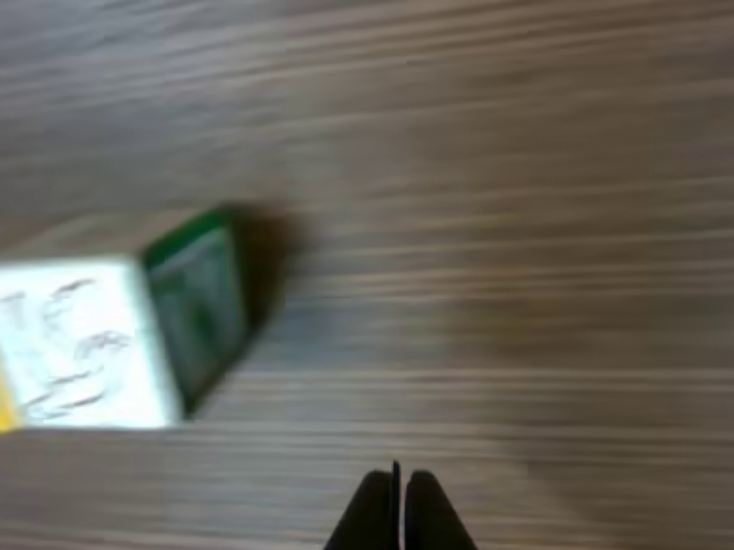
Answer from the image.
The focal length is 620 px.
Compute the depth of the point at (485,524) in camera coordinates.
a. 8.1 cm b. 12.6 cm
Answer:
b
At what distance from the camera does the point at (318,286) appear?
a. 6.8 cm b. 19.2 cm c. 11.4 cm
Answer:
c
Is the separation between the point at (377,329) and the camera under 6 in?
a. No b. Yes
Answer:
b
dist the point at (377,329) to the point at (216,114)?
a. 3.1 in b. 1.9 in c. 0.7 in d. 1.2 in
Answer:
b
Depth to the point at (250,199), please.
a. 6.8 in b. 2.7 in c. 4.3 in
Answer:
c
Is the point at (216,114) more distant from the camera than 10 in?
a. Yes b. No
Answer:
b
